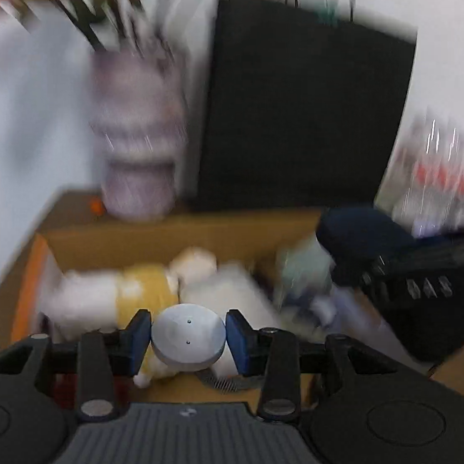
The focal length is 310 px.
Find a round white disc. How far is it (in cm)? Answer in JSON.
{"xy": [188, 337], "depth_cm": 13.4}
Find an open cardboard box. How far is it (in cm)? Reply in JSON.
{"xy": [153, 234], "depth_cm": 30.9}
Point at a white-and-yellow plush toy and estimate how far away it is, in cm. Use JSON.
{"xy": [136, 291], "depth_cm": 24.9}
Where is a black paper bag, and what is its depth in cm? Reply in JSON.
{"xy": [299, 120], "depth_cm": 33.1}
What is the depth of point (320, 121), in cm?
32.8
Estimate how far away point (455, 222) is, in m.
0.469
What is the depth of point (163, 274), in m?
0.267
